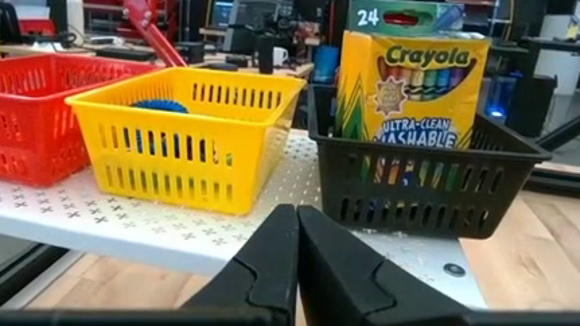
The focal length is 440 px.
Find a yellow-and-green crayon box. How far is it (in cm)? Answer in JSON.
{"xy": [411, 76], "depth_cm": 22.9}
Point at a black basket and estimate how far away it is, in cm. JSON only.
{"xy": [408, 189], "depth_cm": 21.4}
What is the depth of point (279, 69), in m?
2.13
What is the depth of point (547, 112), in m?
3.43
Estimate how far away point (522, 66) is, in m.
3.54
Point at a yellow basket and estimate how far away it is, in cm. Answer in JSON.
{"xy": [193, 159], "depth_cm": 22.7}
